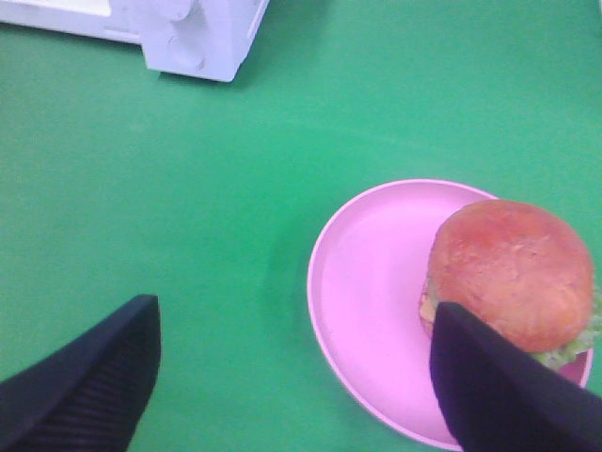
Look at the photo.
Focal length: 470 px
How much space is there between your fingertips and the burger? Use millimeters.
Answer: 207 millimetres.
The gripper tips — how far from the round pink plate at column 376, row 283? Use millimeters.
Answer: 260 millimetres.
